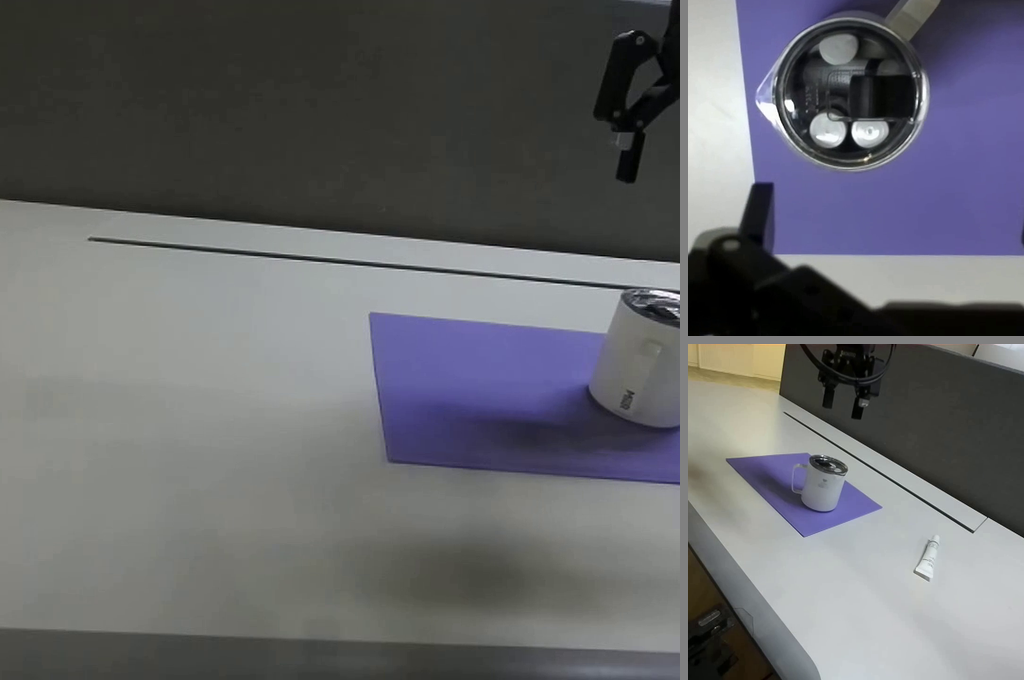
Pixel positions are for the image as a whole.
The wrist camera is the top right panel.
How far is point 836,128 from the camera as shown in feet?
0.881

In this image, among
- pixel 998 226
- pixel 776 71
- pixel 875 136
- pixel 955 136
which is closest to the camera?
pixel 776 71

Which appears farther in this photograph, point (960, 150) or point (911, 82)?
point (960, 150)

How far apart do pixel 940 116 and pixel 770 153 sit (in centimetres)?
13.4

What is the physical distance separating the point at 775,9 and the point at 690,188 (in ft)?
0.531

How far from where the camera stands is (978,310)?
101 millimetres

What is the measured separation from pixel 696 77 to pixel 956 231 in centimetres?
23.9

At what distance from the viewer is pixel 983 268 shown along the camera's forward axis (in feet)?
1.315

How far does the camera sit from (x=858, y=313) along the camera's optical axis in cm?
8.7

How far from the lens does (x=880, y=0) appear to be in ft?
1.071

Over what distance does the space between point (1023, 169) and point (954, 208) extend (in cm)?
5.9

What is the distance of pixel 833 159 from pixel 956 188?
14.1 centimetres

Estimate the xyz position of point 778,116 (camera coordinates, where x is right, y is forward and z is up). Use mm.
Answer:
(-43, 256, 28)

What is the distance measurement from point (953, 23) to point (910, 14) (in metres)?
0.094

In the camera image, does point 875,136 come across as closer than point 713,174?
Yes

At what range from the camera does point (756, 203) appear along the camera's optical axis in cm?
13.9

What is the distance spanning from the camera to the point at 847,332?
3.21 inches

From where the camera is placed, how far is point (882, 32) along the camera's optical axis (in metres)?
0.238

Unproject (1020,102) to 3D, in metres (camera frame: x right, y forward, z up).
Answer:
(0.118, 0.351, 0.048)

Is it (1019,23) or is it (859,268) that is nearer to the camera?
(1019,23)

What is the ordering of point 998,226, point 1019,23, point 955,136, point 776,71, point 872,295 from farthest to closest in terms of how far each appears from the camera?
point 872,295
point 998,226
point 955,136
point 1019,23
point 776,71

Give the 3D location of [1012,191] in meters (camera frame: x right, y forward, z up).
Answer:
(0.120, 0.376, -0.018)

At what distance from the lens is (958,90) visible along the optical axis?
34.9 cm
